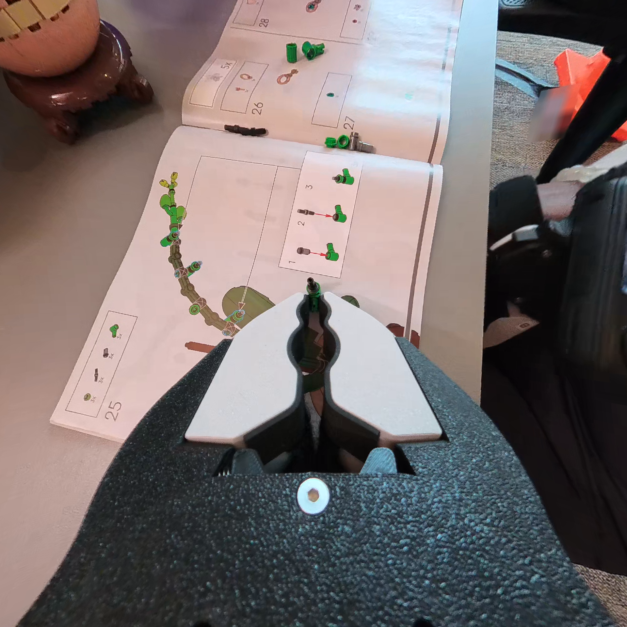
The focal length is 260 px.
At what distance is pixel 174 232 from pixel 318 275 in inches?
3.68

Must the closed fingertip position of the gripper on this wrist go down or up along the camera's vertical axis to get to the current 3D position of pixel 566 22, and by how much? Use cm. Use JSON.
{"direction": "up", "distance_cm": 22.5}

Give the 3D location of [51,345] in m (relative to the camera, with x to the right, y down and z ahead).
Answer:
(-0.146, 0.018, 0.147)

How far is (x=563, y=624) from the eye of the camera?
0.036 metres

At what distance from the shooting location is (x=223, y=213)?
164 mm

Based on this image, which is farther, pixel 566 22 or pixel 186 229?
pixel 566 22

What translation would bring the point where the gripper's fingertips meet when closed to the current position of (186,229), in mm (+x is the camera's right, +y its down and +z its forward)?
(-78, -43, 18)

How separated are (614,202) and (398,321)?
0.378 ft

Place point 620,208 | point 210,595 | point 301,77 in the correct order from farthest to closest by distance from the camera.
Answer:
point 301,77 → point 620,208 → point 210,595

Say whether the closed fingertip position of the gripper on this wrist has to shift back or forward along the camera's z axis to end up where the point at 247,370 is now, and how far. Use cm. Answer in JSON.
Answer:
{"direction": "back", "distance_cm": 6.2}

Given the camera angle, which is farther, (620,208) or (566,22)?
(566,22)

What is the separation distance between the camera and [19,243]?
0.164m

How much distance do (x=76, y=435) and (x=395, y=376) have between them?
16.1 centimetres

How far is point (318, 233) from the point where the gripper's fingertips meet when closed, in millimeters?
42

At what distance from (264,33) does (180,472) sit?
288 millimetres

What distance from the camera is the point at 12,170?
0.583 feet

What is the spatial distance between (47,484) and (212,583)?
5.97 inches

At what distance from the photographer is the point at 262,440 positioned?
0.067 meters

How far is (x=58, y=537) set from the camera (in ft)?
0.404

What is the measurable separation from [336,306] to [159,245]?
0.120 meters

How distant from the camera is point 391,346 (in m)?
0.091

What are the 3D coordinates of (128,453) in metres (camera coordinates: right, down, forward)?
(-0.043, 0.032, 0.061)

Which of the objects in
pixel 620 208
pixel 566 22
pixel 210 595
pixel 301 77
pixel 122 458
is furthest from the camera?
pixel 566 22

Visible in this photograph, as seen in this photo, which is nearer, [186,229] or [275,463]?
[275,463]

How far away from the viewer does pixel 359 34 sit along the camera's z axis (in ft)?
0.650

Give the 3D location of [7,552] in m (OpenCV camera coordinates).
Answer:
(-0.142, 0.111, 0.122)

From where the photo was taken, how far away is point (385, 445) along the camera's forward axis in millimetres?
63
